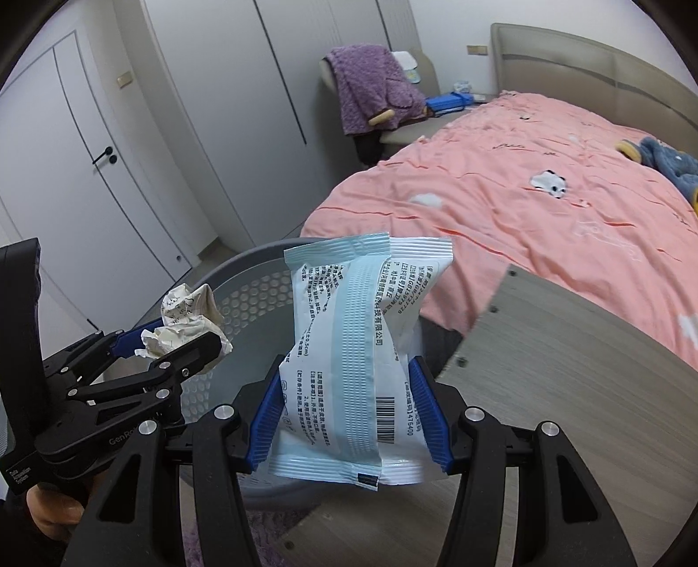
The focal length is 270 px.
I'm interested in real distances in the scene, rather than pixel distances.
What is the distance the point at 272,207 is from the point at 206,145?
484 mm

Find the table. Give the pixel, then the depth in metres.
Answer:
(569,394), 0.136 metres

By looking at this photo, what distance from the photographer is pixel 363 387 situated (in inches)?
3.66

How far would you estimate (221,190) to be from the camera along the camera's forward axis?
3.602ft

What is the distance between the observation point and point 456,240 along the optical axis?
1.281 ft

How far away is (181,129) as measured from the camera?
89.5cm

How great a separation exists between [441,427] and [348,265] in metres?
0.076

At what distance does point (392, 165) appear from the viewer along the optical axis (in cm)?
64.4

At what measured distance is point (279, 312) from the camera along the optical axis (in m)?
0.354

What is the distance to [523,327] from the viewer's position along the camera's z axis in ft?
0.609

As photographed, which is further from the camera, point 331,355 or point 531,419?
point 531,419

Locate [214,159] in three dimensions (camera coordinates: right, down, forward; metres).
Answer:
(-0.582, -0.546, 0.985)

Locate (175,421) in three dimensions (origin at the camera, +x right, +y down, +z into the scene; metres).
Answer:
(-0.080, 0.062, 0.093)

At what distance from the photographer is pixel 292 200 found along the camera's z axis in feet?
4.561

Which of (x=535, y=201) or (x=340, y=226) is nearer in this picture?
(x=535, y=201)

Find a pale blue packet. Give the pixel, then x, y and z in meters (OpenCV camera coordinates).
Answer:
(349, 350), at (0.000, 0.024, 0.097)

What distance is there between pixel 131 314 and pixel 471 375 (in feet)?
6.348

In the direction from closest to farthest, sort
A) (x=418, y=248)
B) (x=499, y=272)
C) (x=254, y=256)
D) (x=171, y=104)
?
(x=418, y=248), (x=254, y=256), (x=499, y=272), (x=171, y=104)

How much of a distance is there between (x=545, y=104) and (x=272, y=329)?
5.646 ft
